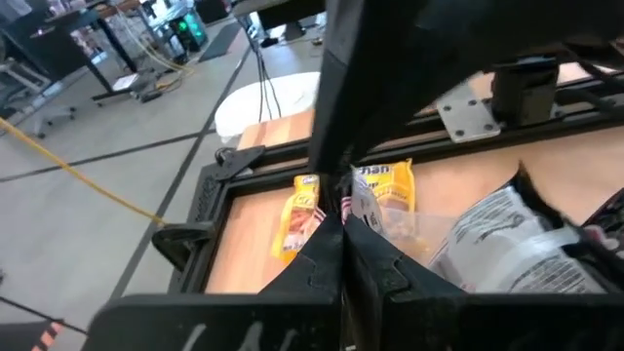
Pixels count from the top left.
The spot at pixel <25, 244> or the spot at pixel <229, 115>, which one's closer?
the spot at pixel <229, 115>
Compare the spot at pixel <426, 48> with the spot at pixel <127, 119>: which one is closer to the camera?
the spot at pixel <426, 48>
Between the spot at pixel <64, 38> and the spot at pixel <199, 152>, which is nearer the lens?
the spot at pixel <199, 152>
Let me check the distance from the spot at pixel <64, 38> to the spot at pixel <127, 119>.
3.6 feet
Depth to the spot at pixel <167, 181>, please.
6.8 feet
